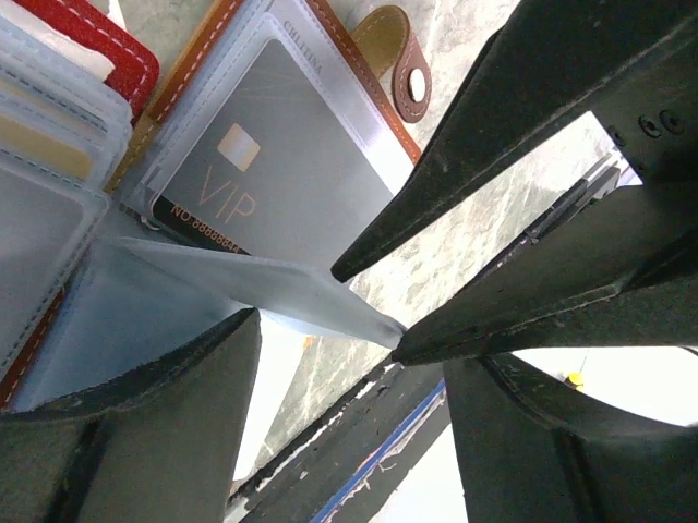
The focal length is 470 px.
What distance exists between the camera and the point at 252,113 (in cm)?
12.9

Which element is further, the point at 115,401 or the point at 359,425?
the point at 359,425

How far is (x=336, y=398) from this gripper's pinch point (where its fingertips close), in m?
0.09

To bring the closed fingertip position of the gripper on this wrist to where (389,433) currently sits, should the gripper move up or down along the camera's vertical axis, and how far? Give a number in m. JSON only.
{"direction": "down", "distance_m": 0.086}

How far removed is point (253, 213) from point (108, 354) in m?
0.05

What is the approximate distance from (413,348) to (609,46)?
0.254 feet

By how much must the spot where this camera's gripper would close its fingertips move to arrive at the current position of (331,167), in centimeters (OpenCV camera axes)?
(-0.6, -5.1, 1.2)

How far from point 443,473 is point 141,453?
1.203ft

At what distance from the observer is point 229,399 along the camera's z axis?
0.377 ft

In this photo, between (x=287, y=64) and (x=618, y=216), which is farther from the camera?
(x=287, y=64)

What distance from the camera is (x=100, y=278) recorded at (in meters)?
0.11

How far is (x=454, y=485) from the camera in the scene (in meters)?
0.42

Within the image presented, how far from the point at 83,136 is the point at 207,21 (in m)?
0.04

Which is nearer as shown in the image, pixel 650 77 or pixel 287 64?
pixel 650 77

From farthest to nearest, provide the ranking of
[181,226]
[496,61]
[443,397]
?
1. [443,397]
2. [181,226]
3. [496,61]

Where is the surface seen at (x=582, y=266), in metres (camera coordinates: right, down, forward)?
(0.047, 0.001, 0.092)

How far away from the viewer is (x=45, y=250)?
91 millimetres

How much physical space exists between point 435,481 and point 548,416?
1.151 ft

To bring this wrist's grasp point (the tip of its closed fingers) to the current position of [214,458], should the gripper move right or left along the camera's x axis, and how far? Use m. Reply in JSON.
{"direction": "left", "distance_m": 0.030}

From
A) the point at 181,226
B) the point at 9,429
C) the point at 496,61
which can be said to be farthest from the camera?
the point at 181,226

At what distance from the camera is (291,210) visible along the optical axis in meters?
0.15

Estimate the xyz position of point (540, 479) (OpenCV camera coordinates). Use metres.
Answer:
(0.025, 0.029, 0.061)

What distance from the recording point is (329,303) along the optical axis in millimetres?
117

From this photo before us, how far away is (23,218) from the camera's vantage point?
0.09m

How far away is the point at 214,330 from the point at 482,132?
82 mm

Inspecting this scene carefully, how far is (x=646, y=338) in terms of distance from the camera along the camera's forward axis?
0.260ft

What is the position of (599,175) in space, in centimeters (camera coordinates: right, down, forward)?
(24.8, -8.5, 45.4)
